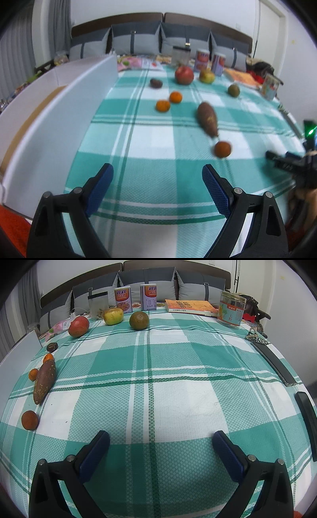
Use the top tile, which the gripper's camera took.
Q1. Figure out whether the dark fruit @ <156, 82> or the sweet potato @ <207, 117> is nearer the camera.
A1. The sweet potato.

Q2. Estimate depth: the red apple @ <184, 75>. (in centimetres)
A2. ~35.8 cm.

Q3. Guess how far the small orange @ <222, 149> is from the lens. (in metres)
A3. ~0.179 m.

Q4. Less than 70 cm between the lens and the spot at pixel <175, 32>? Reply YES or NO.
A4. NO.

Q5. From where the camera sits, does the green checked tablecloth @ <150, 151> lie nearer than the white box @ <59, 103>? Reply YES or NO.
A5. NO.

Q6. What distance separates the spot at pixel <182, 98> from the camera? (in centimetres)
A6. ~29.9 cm.

